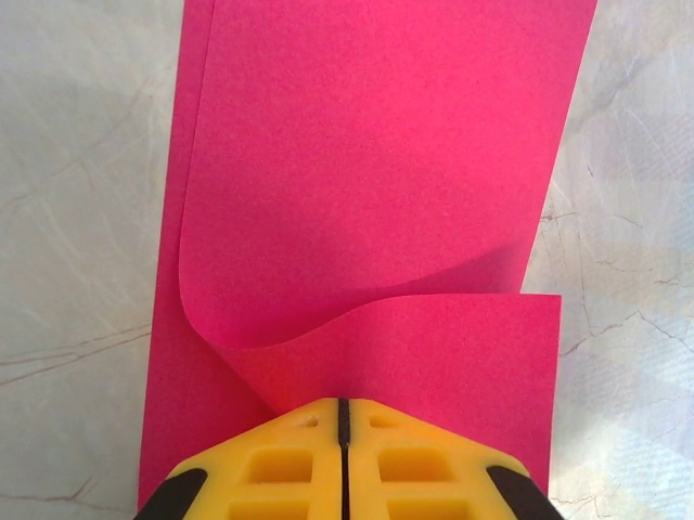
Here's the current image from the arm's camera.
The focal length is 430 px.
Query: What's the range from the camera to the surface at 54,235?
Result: Around 61 millimeters.
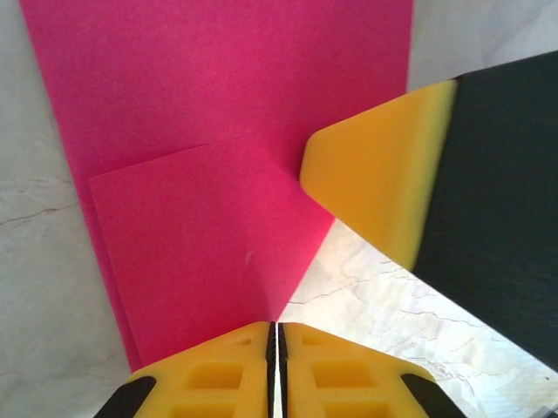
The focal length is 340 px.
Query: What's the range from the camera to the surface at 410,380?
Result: Around 61 millimeters.
